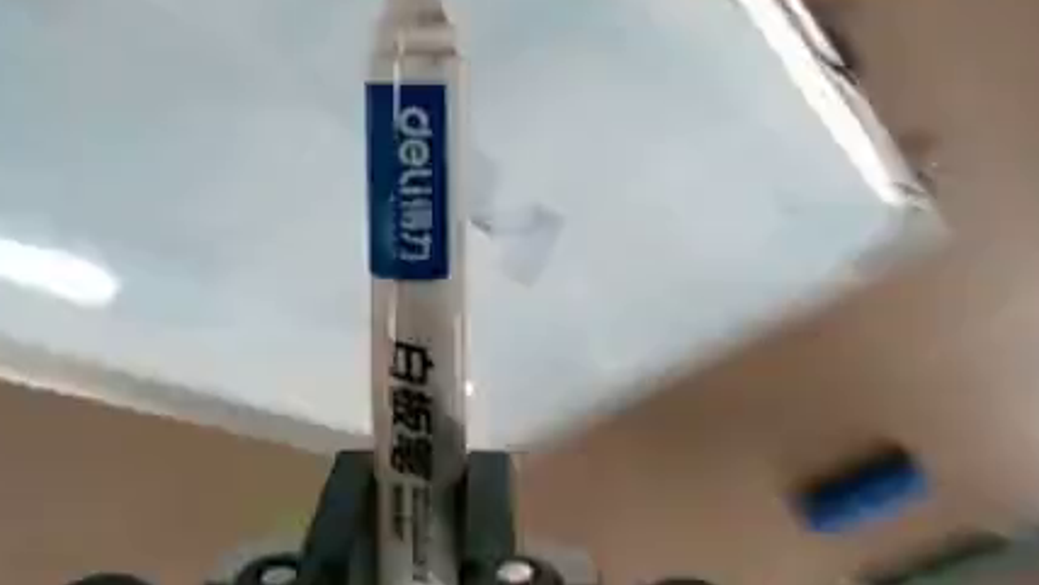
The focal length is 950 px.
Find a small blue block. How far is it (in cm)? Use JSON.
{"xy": [855, 491], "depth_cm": 73.2}
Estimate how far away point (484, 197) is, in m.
0.32
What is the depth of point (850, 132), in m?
0.35
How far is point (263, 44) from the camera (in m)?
0.25
